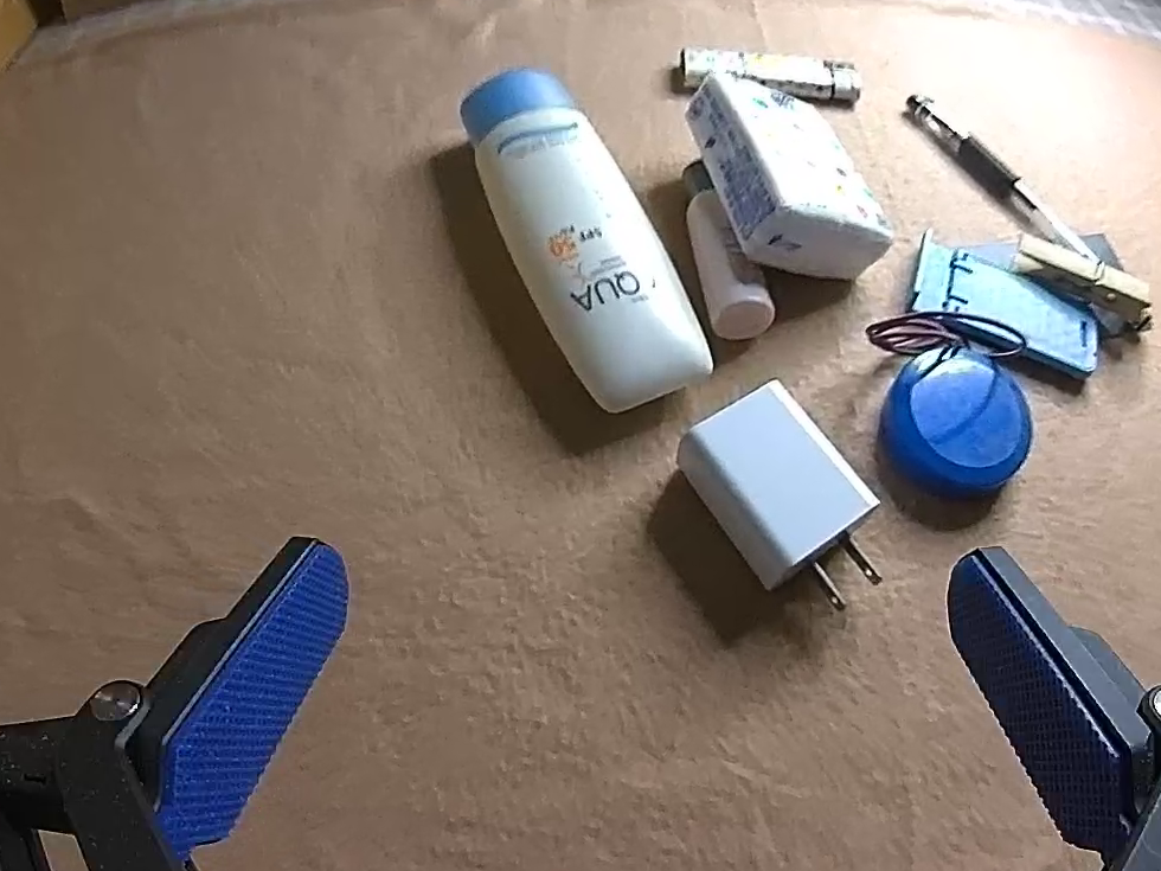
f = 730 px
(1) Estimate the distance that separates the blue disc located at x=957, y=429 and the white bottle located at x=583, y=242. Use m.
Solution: Roughly 0.130 meters.
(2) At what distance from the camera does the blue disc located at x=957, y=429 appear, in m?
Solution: It's roughly 0.208 meters from the lens.
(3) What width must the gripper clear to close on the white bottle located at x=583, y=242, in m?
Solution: That'd be about 0.045 meters.
